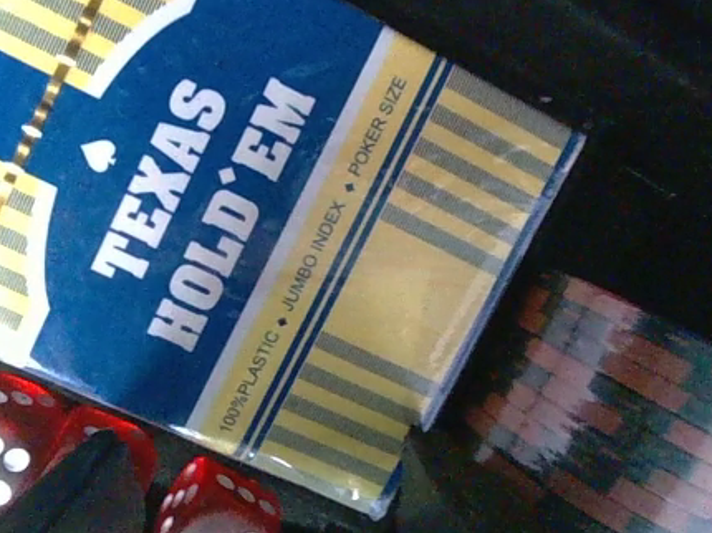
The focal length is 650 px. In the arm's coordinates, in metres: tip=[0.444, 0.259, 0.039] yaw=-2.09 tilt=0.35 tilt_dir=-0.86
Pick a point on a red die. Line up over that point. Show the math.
Red die: at (217, 523)
Going straight down, the gripper lands at: (267, 463)
Error right in the image ≈ -0.007 m
Error up in the image ≈ -0.011 m
Image right, in the arm's axes = (cos(yaw), sin(yaw)) = (cos(-2.09), sin(-2.09)) = (-0.496, -0.868)
Image up, in the arm's axes = (-sin(yaw), cos(yaw)) = (0.868, -0.496)
Move = error right × image right + error up × image up = -0.007 × (-0.496, -0.868) + (-0.011) × (0.868, -0.496) = (-0.006, 0.012) m
Target = tip + move = (0.444, 0.259) + (-0.006, 0.012) = (0.438, 0.271) m
Length of the move = √((-0.006)² + 0.012²) = 0.013 m
Lined up already (within 0.02 m)? 0.013 < 0.02, so yes
